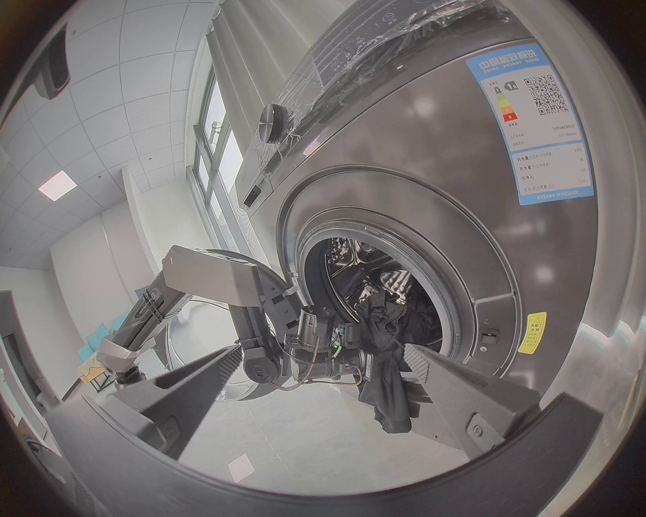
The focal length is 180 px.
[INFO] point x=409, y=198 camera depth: 0.142 m
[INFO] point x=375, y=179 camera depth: 0.157 m
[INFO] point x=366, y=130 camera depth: 0.135 m
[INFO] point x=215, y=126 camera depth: 1.634 m
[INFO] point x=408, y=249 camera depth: 0.170 m
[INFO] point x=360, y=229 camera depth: 0.203 m
